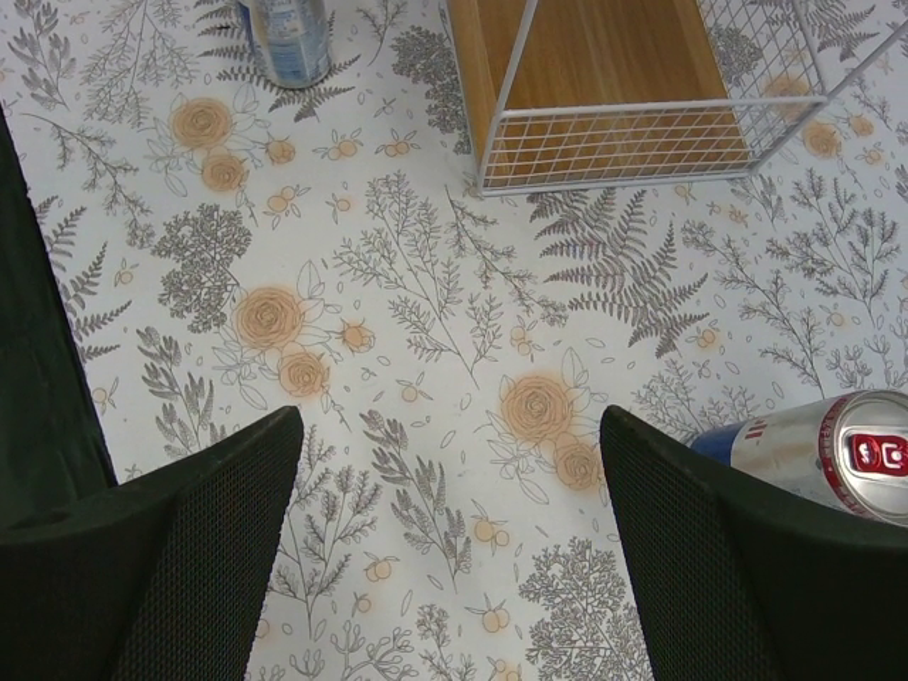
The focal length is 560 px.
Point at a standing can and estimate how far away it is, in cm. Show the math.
Position in the image: (287, 34)
Edges: (250, 44), (329, 44)
Apparent size = 329 - 250 = 79 px
Actual size ~ 5.0 cm
Depth = focal length * actual size / apparent size = 560 * 5.0 / 79 = 35.4 cm
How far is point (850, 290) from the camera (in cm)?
37.7
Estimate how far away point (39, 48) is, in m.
0.375
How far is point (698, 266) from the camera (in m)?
0.372
